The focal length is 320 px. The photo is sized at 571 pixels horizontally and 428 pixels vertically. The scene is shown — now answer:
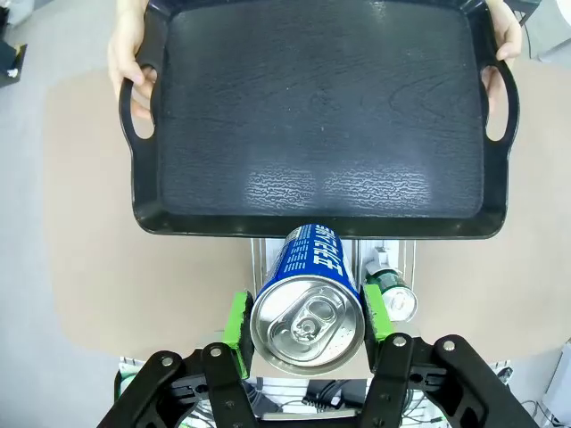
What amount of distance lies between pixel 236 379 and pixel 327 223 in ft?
0.787

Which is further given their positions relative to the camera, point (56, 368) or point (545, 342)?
point (56, 368)

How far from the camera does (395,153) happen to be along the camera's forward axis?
308 millimetres

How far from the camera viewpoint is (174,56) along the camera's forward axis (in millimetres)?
327

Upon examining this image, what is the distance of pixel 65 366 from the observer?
5.373ft

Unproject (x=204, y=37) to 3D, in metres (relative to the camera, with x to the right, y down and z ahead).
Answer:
(-0.091, -0.203, 0.320)

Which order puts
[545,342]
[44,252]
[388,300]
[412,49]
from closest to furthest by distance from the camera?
[412,49], [388,300], [545,342], [44,252]

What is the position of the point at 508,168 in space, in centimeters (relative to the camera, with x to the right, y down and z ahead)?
(22.6, -4.9, 27.1)

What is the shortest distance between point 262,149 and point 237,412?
0.904ft

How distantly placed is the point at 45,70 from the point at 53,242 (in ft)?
5.159

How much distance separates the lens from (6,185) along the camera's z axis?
1.521m

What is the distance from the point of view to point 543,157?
0.454 meters

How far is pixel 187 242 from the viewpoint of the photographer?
53.8 centimetres

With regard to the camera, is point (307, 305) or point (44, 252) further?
point (44, 252)

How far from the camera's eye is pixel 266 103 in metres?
0.319

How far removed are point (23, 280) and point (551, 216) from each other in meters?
2.518

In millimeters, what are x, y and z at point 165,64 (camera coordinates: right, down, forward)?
(-138, -176, 328)

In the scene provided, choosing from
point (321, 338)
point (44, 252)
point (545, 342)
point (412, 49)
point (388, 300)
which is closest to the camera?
point (321, 338)

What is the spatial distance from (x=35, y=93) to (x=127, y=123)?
1881 millimetres

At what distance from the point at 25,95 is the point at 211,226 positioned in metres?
2.053

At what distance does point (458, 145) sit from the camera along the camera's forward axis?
29.9 centimetres

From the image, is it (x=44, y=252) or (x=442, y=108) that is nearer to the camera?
(x=442, y=108)

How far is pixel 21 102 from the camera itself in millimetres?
1450
